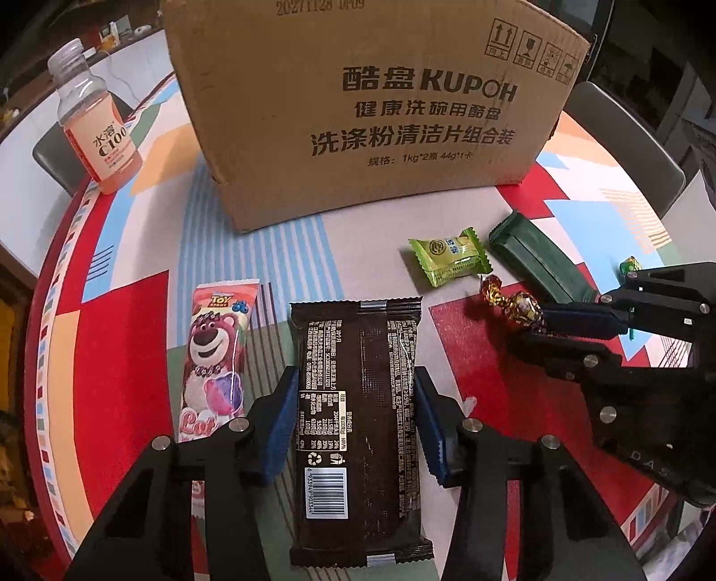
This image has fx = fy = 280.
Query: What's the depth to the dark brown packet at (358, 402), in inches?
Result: 4.2 inches
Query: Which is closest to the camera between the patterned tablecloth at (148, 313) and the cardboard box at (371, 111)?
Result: the cardboard box
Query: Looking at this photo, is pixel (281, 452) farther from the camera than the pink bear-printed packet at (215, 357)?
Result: no
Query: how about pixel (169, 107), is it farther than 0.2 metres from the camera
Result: yes
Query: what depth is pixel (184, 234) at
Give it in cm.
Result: 16.3 centimetres
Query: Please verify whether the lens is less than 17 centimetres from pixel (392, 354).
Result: yes
